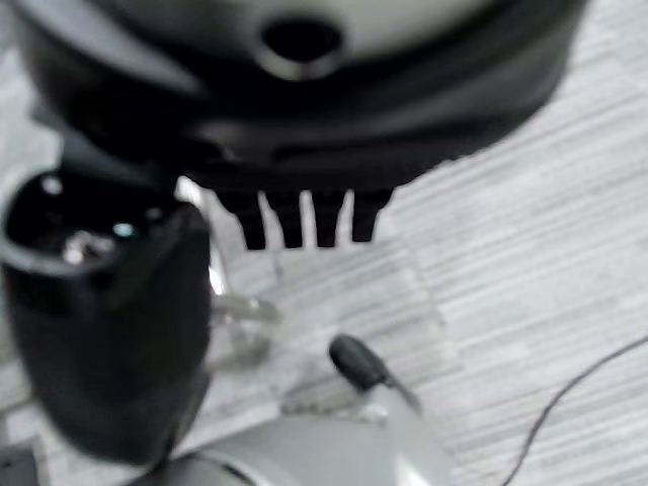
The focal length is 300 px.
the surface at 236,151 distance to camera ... 61 mm
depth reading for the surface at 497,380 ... 510 mm
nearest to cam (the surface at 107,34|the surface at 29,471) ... the surface at 107,34
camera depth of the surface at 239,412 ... 628 mm
